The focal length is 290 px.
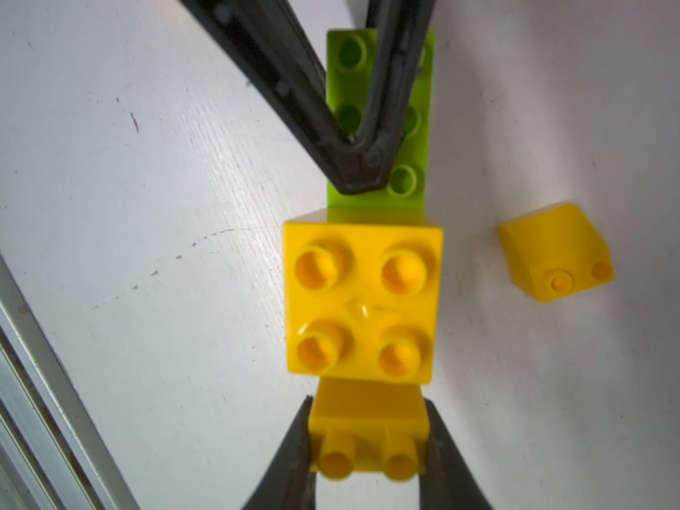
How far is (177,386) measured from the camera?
189 mm

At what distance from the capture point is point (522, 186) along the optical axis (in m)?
0.135

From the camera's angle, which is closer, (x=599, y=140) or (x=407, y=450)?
(x=407, y=450)

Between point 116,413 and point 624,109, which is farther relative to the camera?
point 116,413

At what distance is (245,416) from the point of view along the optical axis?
18.4cm

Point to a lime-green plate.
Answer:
[417,132]

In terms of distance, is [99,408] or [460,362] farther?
[99,408]

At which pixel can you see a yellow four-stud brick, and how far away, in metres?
(362, 300), 0.066 metres

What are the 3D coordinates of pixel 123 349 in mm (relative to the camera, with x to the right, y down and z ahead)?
(-133, 55, 191)

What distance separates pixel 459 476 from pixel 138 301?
191mm

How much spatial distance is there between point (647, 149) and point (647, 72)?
32 millimetres

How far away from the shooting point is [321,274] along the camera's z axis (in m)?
0.066

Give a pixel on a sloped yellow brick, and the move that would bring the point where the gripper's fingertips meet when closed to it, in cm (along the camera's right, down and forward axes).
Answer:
[553, 251], offset (8.3, -5.1, 2.0)

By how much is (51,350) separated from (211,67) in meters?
0.192

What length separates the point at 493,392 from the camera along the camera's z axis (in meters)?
0.155

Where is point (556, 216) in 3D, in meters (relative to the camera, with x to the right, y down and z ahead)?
(0.102, -0.017, 0.125)

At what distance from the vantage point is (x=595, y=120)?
0.125 m

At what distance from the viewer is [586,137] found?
0.415ft

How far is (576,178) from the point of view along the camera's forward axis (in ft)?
0.427

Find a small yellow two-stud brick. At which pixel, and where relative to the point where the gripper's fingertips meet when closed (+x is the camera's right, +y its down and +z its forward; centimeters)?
(366,419), offset (-0.2, -1.0, -2.0)

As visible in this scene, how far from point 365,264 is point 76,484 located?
0.277 m
